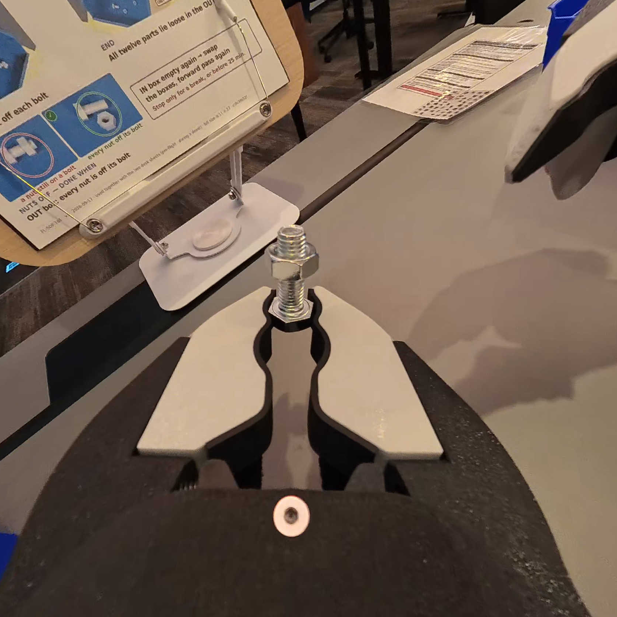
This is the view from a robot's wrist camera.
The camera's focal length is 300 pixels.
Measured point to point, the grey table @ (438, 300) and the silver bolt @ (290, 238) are 0.22 meters apart.
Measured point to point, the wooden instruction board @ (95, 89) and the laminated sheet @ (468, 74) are 0.55 meters apart.
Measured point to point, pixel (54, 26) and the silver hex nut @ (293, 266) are 0.29 meters apart.
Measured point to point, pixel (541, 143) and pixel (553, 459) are 0.19 meters apart.
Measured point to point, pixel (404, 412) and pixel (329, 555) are 0.04 meters apart.
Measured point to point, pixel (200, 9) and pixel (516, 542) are 0.38 meters apart.
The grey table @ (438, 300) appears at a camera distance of 0.28 meters.
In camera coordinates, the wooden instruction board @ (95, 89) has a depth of 0.23 meters.
